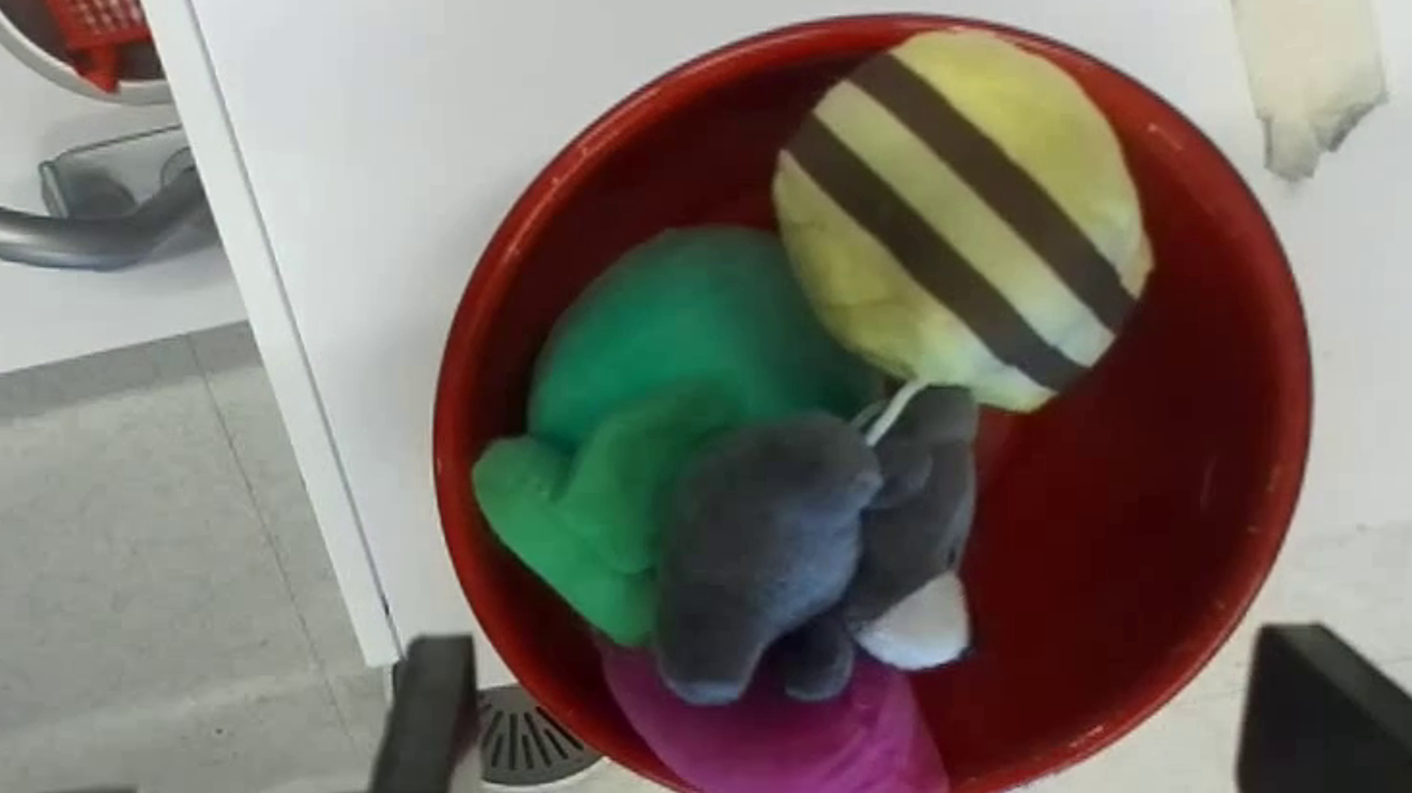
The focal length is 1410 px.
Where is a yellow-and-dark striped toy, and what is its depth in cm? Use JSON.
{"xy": [962, 218], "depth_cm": 19.7}
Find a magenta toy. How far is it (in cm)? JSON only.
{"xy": [798, 747], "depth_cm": 24.8}
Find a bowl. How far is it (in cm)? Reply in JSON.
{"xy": [1164, 478], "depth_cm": 28.2}
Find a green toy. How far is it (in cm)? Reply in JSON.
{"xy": [692, 332], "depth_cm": 24.7}
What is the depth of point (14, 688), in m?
1.287
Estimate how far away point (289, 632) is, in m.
1.255
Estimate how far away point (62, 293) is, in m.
0.683
